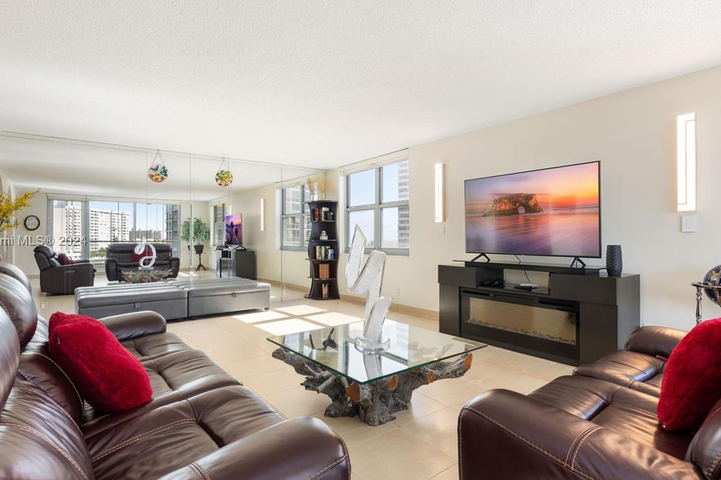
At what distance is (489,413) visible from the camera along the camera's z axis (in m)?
1.17

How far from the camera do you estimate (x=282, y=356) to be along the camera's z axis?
260cm

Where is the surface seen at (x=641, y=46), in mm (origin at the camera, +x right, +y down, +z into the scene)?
(1955, -1338, 2753)

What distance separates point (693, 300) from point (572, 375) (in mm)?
2076

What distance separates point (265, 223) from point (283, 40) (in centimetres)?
511

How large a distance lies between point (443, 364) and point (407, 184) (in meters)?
3.93

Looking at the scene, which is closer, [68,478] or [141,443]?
[68,478]

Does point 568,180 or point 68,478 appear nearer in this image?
point 68,478

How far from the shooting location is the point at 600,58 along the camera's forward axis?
9.65 feet

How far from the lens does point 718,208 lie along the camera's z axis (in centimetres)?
303

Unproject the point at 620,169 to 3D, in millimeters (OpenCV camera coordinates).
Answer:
(2368, -643, 3613)

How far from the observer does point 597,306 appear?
3.28 m

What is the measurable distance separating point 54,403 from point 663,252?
406 cm

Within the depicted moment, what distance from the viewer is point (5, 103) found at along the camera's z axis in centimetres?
407

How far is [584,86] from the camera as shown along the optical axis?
348 cm

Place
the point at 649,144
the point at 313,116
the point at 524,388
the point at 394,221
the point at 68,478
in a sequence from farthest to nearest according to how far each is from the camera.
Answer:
the point at 394,221, the point at 313,116, the point at 649,144, the point at 524,388, the point at 68,478

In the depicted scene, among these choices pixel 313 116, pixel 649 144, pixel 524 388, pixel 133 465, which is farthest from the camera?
pixel 313 116

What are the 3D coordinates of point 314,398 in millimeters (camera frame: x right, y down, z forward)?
(-299, 1063, 2755)

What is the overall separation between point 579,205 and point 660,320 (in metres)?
1.17

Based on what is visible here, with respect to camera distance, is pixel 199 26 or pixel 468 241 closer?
pixel 199 26

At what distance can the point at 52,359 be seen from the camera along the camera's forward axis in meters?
1.52

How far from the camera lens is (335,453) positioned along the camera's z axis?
100cm

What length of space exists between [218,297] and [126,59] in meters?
3.28
